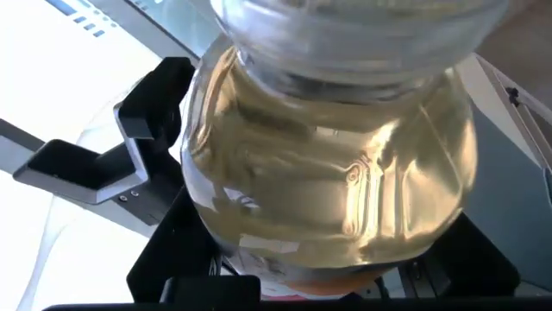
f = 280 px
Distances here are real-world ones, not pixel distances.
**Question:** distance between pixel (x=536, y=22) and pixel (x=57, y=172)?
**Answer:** 1.025 m

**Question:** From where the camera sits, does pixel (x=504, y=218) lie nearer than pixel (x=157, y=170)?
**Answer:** No

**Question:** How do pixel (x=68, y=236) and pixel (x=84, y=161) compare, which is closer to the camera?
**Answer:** Pixel (x=84, y=161)

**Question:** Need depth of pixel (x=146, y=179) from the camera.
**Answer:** 0.274 m

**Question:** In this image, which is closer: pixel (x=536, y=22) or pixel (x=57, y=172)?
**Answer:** Pixel (x=57, y=172)

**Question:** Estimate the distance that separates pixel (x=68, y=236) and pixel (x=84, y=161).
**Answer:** 1.326 m

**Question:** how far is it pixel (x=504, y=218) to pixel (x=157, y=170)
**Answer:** 1.360 m

